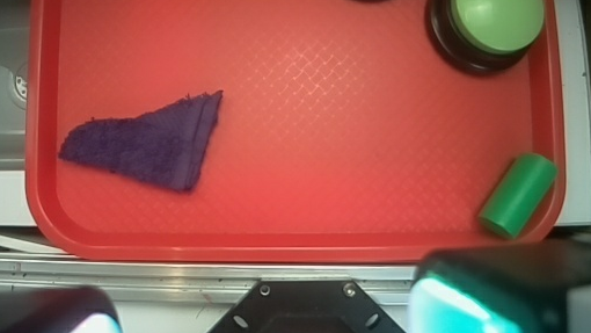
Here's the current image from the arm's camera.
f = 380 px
[request] If the image were cropped to keep only x >= width / 2, would the green cylinder at (x=518, y=194) be cut out?
[reply] no
[request] In a y-up frame laid over the photo, is the y component of the offset vector from the green cylinder at (x=518, y=194) toward the green button at (x=495, y=6) negative or positive?
[reply] positive
[request] If the camera were level and pointing due south, would the green cylinder at (x=518, y=194) be toward the east or west?
[reply] west
